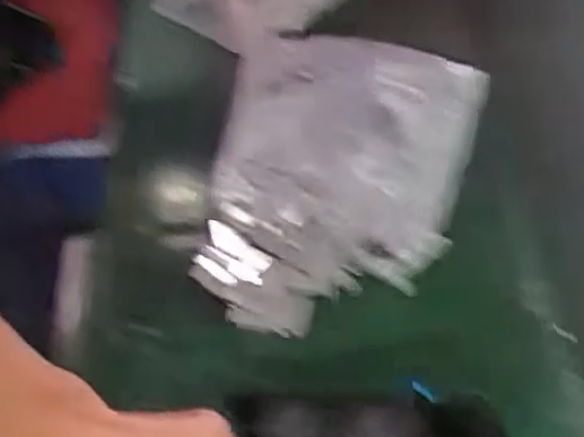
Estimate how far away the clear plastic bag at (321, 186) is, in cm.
47.5
